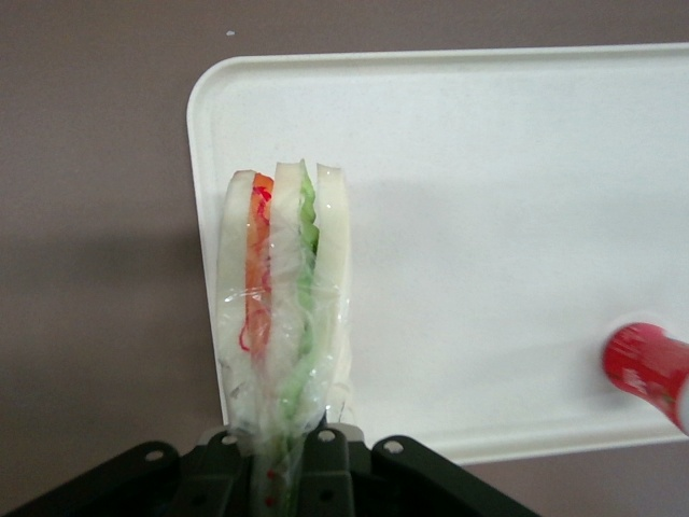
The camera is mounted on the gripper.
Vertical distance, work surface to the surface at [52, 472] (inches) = 0.0
